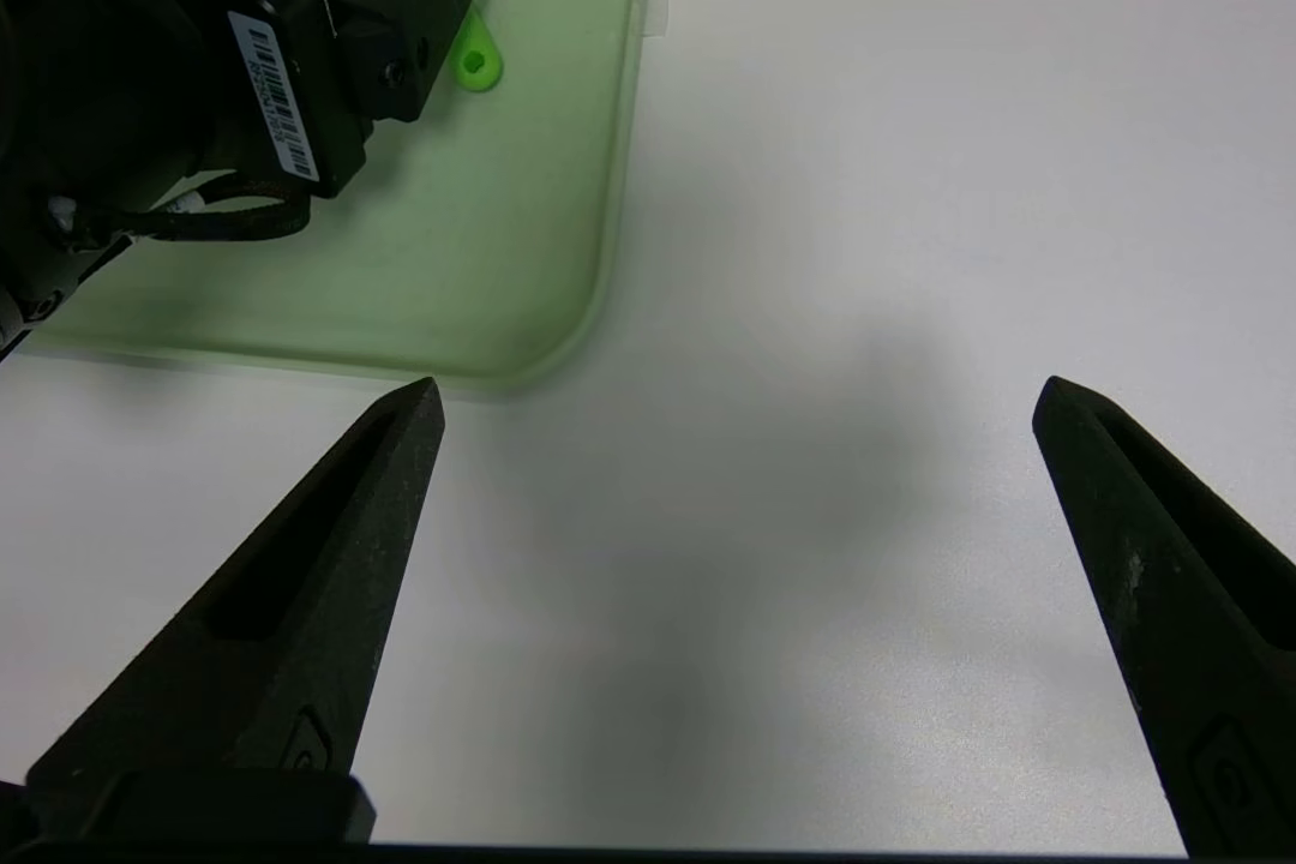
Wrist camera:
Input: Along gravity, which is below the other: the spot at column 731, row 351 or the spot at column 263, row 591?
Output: the spot at column 731, row 351
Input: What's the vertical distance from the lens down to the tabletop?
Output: approximately 21.4 cm
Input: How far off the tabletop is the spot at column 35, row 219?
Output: approximately 9.7 cm
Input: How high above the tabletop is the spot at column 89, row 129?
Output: approximately 9.2 cm
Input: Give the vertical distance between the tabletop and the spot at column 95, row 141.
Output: approximately 9.0 cm
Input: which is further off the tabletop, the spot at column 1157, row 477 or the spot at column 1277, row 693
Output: the spot at column 1277, row 693
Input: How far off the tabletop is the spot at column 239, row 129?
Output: approximately 6.0 cm
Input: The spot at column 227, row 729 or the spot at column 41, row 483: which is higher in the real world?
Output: the spot at column 227, row 729
